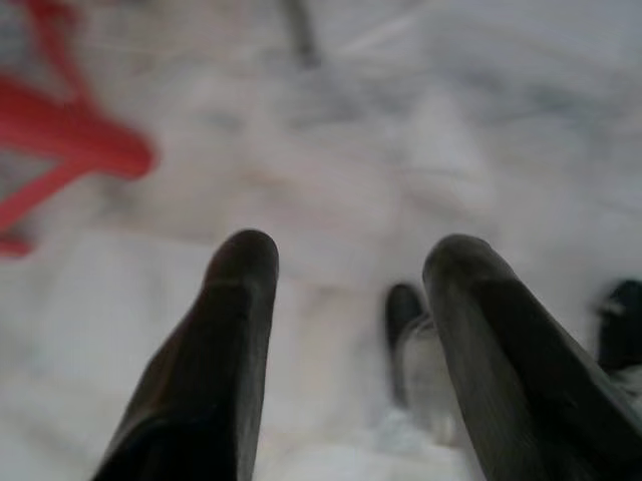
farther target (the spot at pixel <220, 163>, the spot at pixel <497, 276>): The spot at pixel <220, 163>
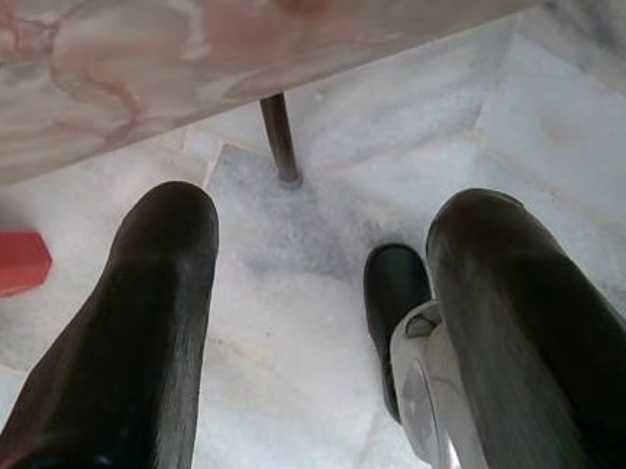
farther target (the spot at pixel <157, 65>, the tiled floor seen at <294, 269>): The tiled floor seen at <294, 269>
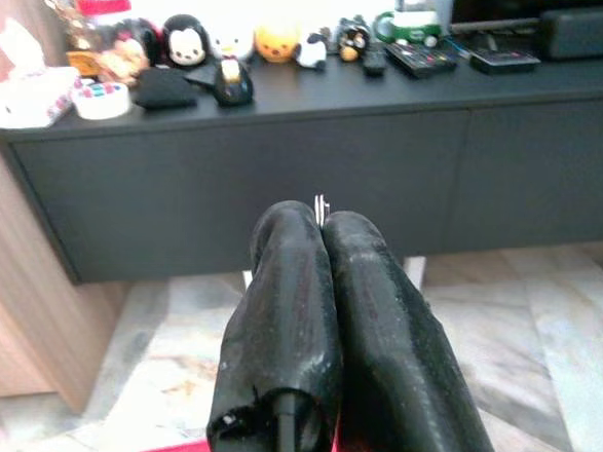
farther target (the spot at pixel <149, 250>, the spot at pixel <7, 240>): The spot at pixel <149, 250>
